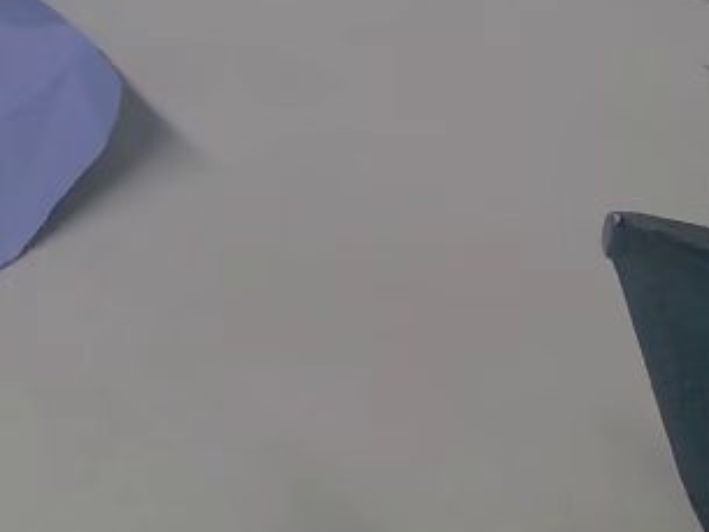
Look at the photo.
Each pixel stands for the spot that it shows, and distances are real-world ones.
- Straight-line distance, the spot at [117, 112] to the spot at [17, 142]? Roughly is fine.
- approx. 3 centimeters
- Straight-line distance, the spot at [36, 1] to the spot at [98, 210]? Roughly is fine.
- approx. 8 centimeters
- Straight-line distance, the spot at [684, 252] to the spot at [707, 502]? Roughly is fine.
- approx. 2 centimeters
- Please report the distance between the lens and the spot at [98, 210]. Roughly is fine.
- approx. 24 centimeters
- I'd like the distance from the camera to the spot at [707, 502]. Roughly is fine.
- approx. 9 centimeters
